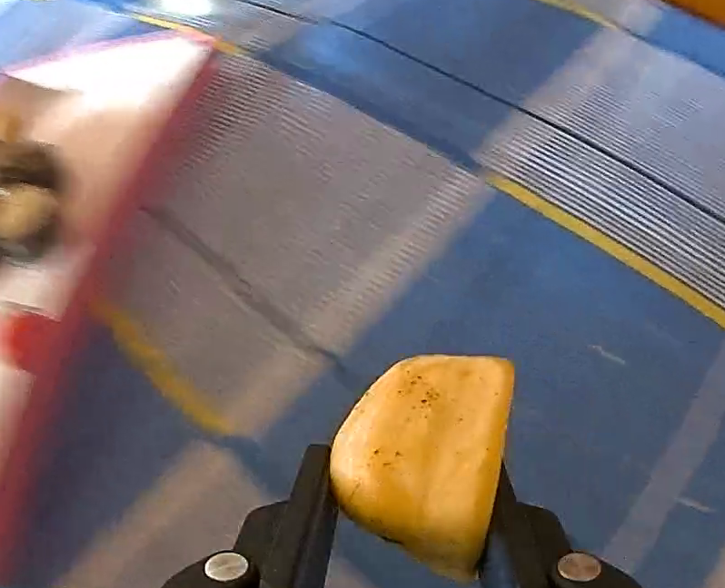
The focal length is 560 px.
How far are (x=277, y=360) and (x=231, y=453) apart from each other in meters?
0.039

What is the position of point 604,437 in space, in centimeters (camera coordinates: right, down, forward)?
(8.4, 5.0, 17.6)

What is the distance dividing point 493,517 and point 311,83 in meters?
0.254

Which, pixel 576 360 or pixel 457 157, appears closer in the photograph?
pixel 576 360

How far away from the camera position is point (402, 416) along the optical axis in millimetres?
102

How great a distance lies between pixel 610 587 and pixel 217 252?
205mm

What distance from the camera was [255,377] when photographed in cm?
20.5

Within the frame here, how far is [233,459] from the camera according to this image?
19.0cm

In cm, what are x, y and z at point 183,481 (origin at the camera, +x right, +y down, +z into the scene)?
(-6.5, 6.7, 18.7)

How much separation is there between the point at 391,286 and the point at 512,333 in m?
0.051

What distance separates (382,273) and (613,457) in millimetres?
113

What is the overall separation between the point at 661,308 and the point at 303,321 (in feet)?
0.462

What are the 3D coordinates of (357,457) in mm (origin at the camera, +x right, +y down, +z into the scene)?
(-1, 30, 100)

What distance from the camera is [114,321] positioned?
22.6 centimetres

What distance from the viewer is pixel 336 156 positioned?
10.10 inches

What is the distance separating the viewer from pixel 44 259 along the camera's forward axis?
0.823 ft

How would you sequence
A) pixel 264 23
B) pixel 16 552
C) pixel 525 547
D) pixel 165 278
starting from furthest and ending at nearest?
pixel 264 23 > pixel 165 278 > pixel 16 552 > pixel 525 547

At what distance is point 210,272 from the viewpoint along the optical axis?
0.762 ft

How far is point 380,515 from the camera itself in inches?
3.67

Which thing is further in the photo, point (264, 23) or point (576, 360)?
point (264, 23)

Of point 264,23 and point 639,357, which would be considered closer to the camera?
point 639,357

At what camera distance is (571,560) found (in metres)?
0.076

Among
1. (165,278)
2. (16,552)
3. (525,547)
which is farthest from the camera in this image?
(165,278)
